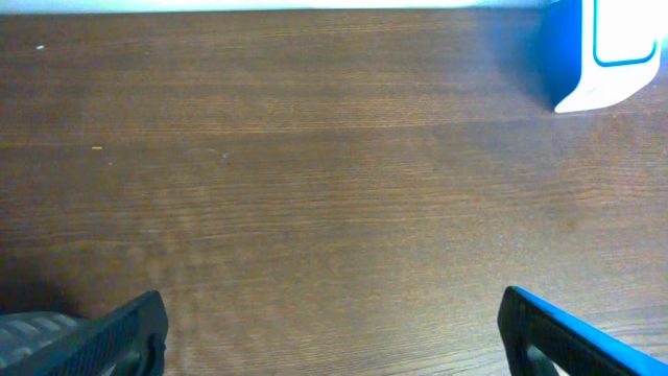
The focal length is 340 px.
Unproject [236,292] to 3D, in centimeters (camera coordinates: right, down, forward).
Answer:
(-9.6, 10.1, 32.9)

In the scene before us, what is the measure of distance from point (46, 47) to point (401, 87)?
386mm

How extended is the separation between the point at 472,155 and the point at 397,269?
155 mm

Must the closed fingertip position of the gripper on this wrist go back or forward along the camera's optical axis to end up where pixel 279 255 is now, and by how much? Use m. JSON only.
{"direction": "forward", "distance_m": 0.245}

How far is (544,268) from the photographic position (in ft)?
1.20

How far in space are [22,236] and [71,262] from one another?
0.174 ft

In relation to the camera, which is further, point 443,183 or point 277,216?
point 443,183

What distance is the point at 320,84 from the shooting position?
1.244 feet

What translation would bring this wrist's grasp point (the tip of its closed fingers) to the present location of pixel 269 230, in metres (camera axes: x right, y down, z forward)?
(-0.065, 0.008, 0.249)

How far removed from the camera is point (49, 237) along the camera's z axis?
0.32 metres

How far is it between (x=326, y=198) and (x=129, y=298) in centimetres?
21.1

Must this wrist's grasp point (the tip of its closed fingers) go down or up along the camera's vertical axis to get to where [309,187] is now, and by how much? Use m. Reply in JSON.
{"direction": "up", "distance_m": 0.035}

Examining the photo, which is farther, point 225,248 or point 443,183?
point 443,183

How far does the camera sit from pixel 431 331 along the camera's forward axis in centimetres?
34.1

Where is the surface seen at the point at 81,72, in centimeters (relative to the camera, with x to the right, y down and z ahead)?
(-26.9, -12.3, 35.5)

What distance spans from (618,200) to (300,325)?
38.7cm

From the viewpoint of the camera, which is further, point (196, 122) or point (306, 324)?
point (196, 122)

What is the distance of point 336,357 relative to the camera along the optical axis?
327 millimetres

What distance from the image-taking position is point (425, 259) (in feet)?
1.16

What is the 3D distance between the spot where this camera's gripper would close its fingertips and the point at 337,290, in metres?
0.25

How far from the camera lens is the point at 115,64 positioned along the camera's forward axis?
36.0cm

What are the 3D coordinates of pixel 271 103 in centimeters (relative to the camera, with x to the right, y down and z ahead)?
(-6.9, -9.2, 36.9)

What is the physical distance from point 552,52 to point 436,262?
279 millimetres

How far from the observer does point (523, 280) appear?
360 mm

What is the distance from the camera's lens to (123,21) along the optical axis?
0.37 m
